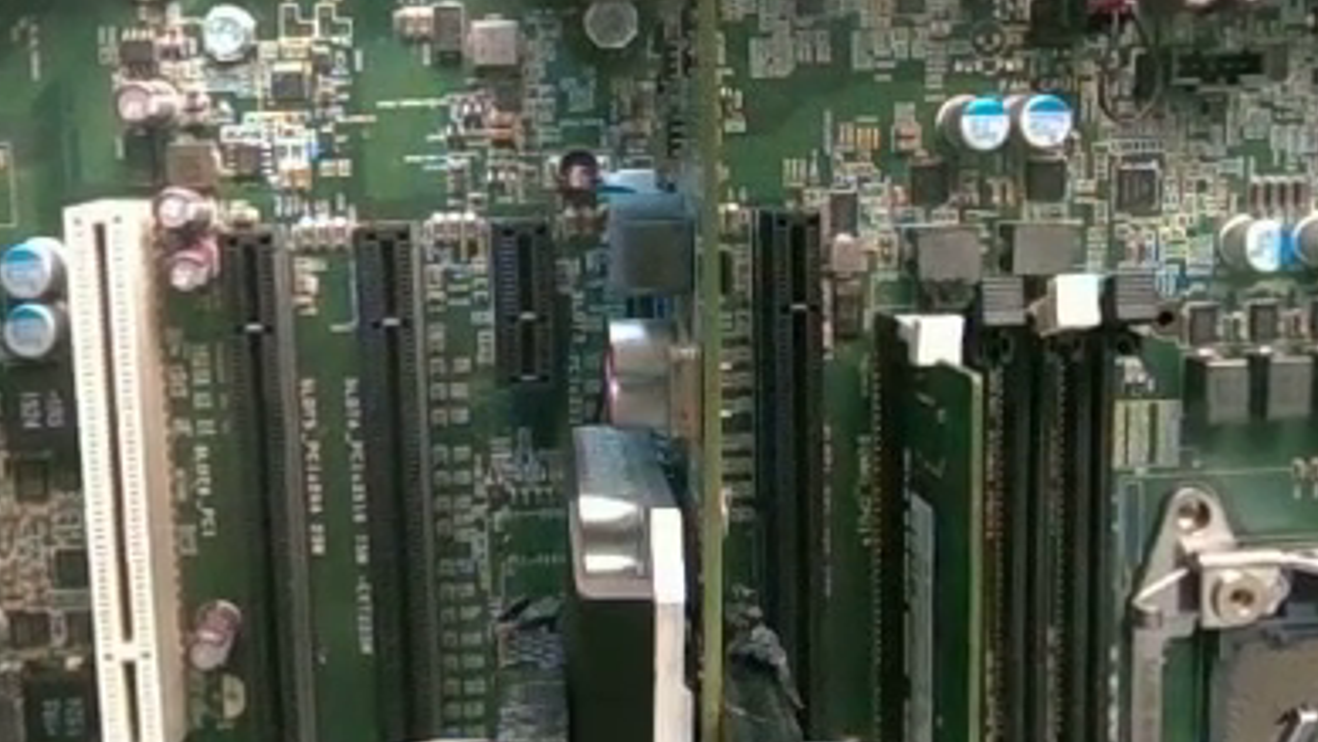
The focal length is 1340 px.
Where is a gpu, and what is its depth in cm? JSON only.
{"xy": [635, 679], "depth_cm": 13.3}
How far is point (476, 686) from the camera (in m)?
0.21
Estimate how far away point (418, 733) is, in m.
0.21
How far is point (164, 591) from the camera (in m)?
0.20
